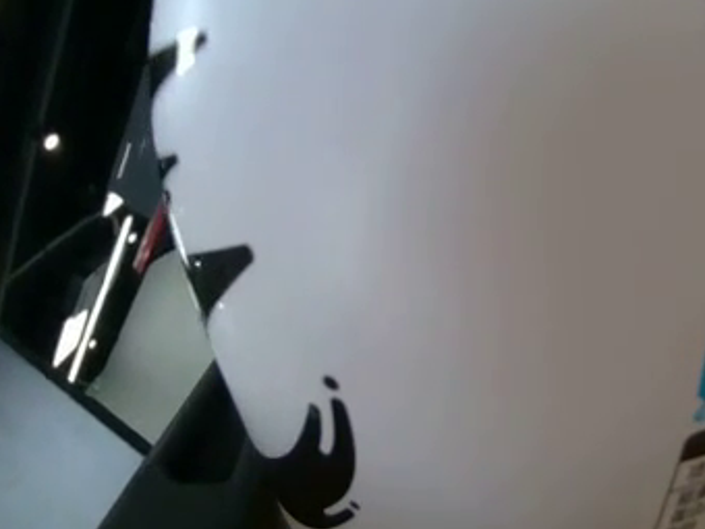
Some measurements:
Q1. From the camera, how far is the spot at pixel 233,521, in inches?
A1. 3.1 inches.

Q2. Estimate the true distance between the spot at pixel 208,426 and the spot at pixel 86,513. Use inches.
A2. 23.1 inches.

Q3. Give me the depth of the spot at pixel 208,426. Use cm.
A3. 9.3 centimetres.

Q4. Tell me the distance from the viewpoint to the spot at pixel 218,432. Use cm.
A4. 9.3 centimetres.

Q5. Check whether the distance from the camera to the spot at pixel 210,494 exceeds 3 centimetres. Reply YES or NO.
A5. YES.

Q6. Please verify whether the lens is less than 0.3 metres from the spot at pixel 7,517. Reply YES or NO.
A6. NO.

